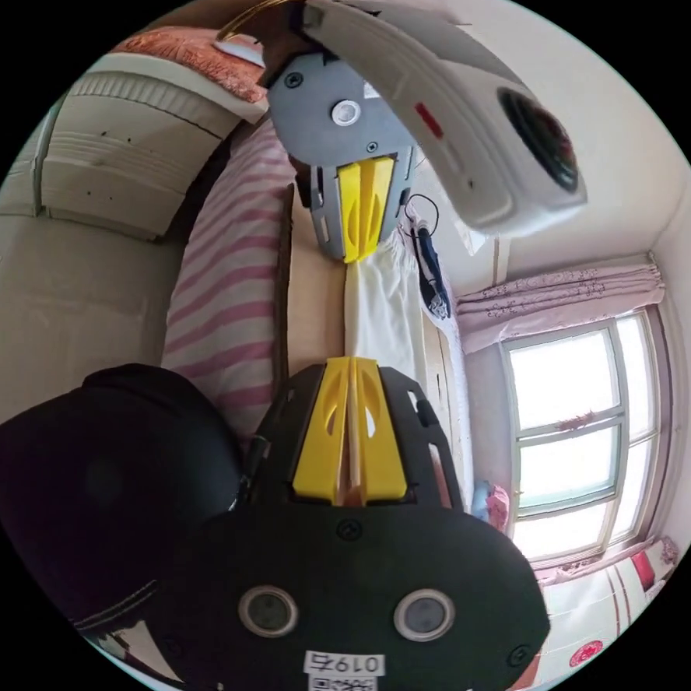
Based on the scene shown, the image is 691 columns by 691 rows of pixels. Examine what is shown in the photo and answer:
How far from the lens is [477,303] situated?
2567 mm

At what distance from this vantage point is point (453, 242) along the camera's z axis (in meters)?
1.68

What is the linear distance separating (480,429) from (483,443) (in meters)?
0.21

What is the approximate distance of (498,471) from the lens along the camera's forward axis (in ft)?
7.20

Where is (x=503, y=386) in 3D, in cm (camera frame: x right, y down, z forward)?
(211.1, 51.8, 243.6)

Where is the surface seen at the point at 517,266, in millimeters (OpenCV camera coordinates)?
(2224, -1066, 2216)

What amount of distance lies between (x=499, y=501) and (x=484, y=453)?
2.607ft

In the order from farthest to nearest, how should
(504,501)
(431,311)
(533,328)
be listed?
(533,328) → (504,501) → (431,311)

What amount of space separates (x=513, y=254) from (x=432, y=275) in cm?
188.1

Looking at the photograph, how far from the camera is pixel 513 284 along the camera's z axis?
2.33m

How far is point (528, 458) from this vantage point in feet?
7.14

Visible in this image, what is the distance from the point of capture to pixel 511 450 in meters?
2.20

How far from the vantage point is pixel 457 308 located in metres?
2.71

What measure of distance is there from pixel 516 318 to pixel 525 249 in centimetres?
87.4

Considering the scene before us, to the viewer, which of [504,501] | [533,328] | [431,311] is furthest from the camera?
[533,328]

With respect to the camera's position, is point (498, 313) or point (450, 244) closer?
point (450, 244)

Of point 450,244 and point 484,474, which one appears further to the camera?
point 484,474

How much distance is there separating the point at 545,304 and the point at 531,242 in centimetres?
86.5

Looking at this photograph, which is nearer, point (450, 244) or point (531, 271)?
point (450, 244)

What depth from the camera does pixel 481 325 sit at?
2.55m

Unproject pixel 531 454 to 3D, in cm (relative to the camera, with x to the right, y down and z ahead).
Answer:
(266.3, 151.4, 216.7)

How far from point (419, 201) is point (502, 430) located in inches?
112.15

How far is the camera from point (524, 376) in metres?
2.50
